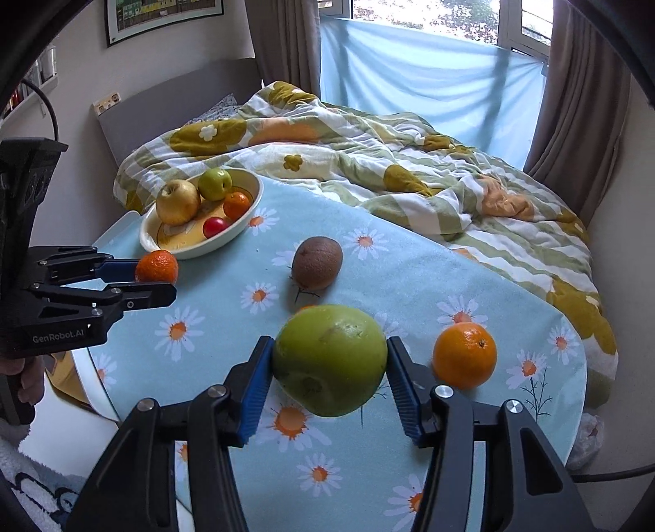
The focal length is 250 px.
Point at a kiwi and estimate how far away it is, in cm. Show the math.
Pixel: (317, 263)
Edge pixels: (293, 257), (340, 269)
Span in the image = sqrt((340 - 293)**2 + (269 - 257)**2) = 49 px
Real span ~ 4.8 cm
Distance from the camera = focal length * real span / span in the image = 250 * 4.8 / 49 = 24.5 cm
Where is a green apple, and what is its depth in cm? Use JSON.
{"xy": [328, 361], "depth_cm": 9.7}
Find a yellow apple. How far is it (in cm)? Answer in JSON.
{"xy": [178, 200], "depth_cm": 29.7}
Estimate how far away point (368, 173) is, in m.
0.692
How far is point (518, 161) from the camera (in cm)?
98.6
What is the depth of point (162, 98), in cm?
85.7
